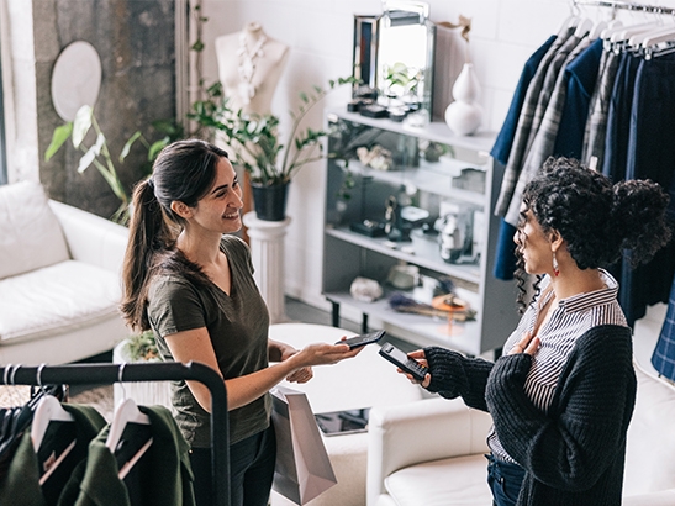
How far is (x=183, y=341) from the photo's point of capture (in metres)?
2.11

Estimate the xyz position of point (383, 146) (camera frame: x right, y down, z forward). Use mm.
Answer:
(200, -470, 4560)

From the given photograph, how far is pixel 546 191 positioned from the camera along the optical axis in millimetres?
2055

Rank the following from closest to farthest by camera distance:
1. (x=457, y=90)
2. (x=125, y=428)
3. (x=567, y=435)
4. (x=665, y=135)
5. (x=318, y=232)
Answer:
1. (x=125, y=428)
2. (x=567, y=435)
3. (x=665, y=135)
4. (x=457, y=90)
5. (x=318, y=232)

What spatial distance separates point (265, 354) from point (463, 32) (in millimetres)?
2434

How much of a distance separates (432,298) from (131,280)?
2.56 meters

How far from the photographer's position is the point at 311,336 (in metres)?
4.07

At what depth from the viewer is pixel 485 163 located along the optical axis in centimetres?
416

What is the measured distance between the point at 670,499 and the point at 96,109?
3.61 meters

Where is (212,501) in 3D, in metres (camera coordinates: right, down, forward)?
(-0.20, 0.39, 1.62)

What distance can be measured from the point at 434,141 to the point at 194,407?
2374 millimetres

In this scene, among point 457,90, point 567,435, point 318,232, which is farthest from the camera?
point 318,232

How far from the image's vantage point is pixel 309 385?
3671 mm

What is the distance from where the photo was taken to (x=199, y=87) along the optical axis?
5.57 metres

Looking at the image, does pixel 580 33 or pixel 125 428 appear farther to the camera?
pixel 580 33

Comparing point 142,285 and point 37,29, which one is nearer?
point 142,285

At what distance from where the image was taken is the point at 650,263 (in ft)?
12.4

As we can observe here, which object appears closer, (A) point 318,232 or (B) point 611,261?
(B) point 611,261

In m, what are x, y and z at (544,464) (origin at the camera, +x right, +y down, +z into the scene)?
(0.40, 0.41, 2.03)

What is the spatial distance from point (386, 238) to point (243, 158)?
85cm

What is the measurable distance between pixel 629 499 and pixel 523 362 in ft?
2.27

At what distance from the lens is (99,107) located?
526 centimetres

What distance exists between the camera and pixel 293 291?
5.53 meters
